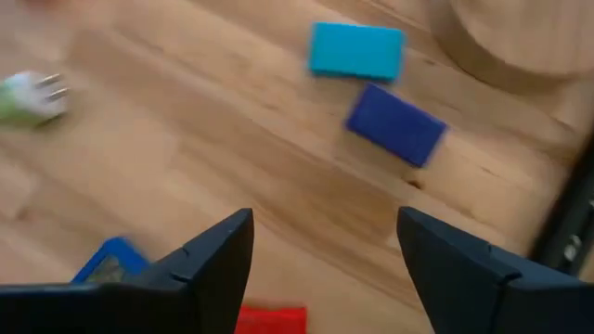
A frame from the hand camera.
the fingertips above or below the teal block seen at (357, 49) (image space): Below.
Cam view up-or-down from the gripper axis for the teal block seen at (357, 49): Up.
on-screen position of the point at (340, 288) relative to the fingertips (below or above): Below.
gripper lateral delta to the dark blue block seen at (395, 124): Right 2 in.
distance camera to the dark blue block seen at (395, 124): 8 in.
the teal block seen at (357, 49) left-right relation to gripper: Right.
